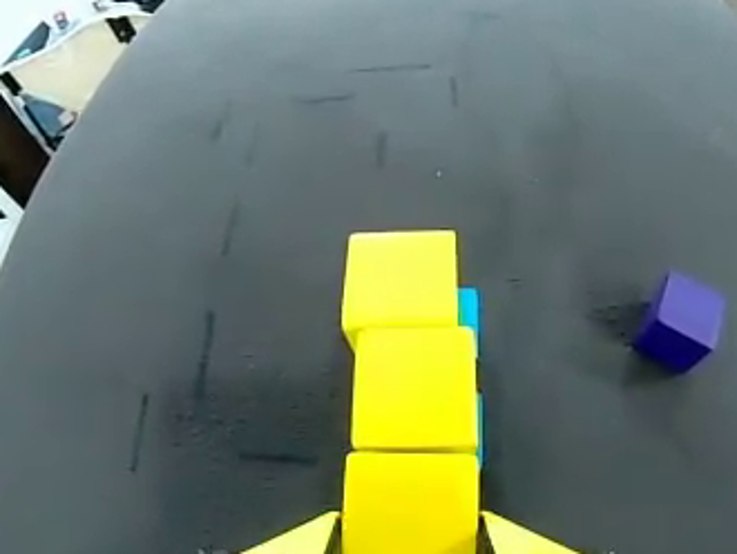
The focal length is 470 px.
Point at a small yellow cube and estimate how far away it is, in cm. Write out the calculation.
Position in the image: (398, 284)
Edges: (345, 289), (456, 289)
Size in pixels = 456 − 345 = 111 px
Real size ≈ 3.0 cm
Distance from the camera = focal length × real size / size in pixels = 470 × 3.0 / 111 = 12.7 cm
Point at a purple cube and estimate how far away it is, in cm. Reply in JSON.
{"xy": [682, 329], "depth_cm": 17.6}
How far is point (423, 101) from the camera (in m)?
0.281
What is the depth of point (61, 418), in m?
0.211
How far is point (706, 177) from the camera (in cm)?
24.6
